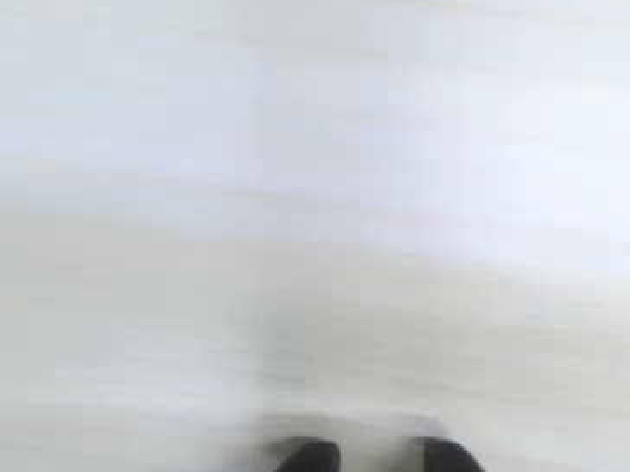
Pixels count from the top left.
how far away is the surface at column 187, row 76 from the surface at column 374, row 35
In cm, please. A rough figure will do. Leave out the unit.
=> 4
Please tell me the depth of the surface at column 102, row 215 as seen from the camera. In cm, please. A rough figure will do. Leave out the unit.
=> 13
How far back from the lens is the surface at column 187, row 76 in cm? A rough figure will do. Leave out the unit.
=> 13
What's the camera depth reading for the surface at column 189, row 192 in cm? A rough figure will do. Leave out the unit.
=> 13
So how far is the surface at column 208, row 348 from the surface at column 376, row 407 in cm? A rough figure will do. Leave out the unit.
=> 4
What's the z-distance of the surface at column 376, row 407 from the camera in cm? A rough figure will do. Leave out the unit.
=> 12
